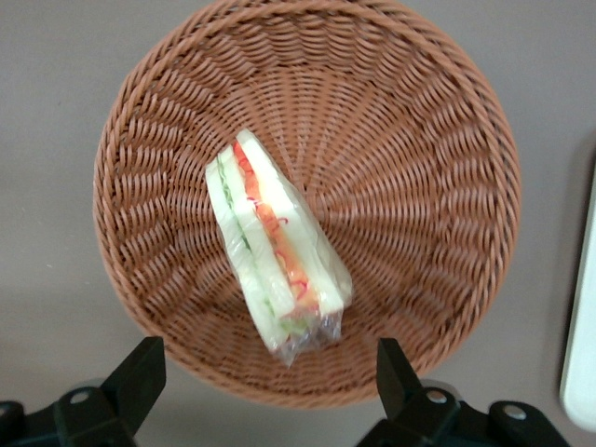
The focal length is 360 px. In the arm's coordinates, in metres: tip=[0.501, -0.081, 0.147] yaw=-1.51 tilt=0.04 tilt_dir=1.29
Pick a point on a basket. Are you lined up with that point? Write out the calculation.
Basket: pixel (369, 107)
Where the gripper would land: (278, 324)
Error right in the picture ≈ 0.061 m
Error up in the picture ≈ 0.125 m
Picture right, in the arm's axes = (cos(yaw), sin(yaw)) = (cos(-1.51), sin(-1.51)) = (0.061, -0.998)
Picture up, in the arm's axes = (-sin(yaw), cos(yaw)) = (0.998, 0.061)
Move = error right * picture right + error up * picture up = 0.061 * (0.061, -0.998) + 0.125 * (0.998, 0.061) = (0.128, -0.053) m
Target = tip + move = (0.501, -0.081) + (0.128, -0.053) = (0.629, -0.134) m
Distance to move = sqrt(0.128^2 + (-0.053)^2) = 0.139 m
Lined up (within 0.02 m)? 0.139 >= 0.02, so no
